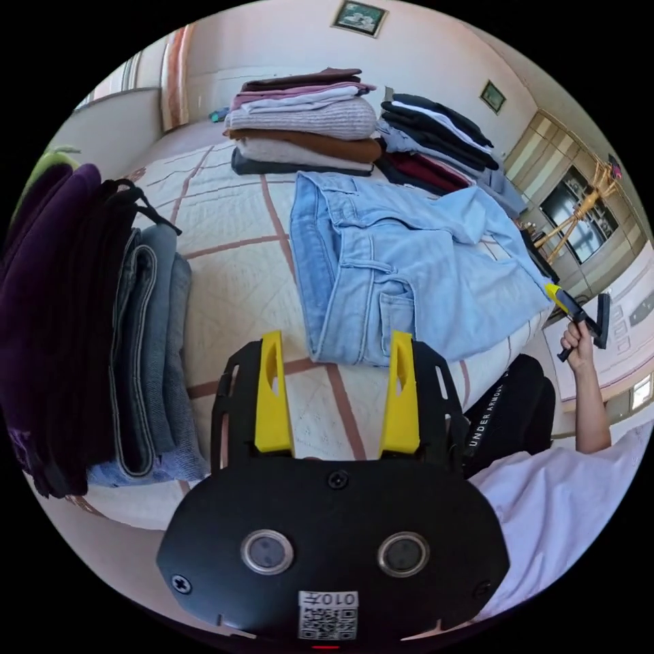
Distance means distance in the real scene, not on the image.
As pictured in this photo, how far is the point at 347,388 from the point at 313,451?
0.276 ft

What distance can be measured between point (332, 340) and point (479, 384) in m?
0.32

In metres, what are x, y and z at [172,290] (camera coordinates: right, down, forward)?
(-0.189, -0.053, 0.181)

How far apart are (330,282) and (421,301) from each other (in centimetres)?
13.7

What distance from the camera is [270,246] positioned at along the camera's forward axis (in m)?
0.30

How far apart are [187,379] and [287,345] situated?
0.13 meters

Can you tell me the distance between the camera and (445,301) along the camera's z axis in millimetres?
272

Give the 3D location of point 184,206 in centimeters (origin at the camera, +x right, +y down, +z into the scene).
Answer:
(-33.9, -30.0, 31.0)

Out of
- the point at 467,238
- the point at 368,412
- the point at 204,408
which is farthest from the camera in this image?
the point at 467,238

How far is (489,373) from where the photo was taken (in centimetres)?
31.0

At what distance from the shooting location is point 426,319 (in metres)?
0.25

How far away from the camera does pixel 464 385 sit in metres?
0.28

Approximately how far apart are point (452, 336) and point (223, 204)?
523 mm

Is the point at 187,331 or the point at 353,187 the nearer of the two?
the point at 187,331

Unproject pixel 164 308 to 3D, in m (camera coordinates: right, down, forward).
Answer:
(-0.168, -0.026, 0.151)

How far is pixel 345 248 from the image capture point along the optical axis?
26.5 centimetres

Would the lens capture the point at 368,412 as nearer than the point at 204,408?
No

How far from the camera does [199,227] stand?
0.963 feet

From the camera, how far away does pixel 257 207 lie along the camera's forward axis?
0.34m

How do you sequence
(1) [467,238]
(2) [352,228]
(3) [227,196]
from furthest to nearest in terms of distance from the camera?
1. (1) [467,238]
2. (3) [227,196]
3. (2) [352,228]

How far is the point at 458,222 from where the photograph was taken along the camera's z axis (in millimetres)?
431

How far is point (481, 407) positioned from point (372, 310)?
0.45 m

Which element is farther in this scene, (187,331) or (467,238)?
(467,238)
